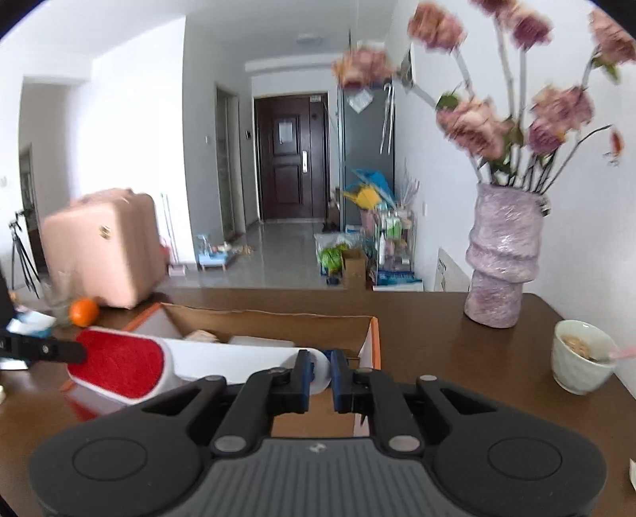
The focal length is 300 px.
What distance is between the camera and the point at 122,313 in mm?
518

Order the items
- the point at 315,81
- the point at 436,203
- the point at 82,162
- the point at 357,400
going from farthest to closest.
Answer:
1. the point at 315,81
2. the point at 82,162
3. the point at 436,203
4. the point at 357,400

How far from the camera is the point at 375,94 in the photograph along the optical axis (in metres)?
2.391

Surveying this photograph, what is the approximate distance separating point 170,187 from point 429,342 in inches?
109.06

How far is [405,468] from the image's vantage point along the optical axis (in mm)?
48

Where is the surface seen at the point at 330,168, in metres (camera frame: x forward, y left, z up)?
(4.343, -0.171, 1.852)

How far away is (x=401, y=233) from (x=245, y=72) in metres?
3.721

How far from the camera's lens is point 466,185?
1.047 metres

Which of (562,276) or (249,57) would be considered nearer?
(562,276)

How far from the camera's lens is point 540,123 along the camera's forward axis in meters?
0.239

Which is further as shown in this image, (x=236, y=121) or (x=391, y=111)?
(x=236, y=121)

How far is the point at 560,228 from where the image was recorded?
467 mm

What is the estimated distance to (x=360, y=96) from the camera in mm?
2414

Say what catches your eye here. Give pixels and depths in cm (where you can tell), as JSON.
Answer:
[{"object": "brush handle", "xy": [239, 360]}, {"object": "cardboard box", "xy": [370, 338], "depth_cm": 33.5}, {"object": "spoon", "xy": [624, 354]}]

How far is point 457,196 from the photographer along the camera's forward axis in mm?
1154

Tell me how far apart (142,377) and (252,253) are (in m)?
3.217

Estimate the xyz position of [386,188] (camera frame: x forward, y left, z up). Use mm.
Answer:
(2319, -552, 817)

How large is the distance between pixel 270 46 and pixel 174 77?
1.661 m
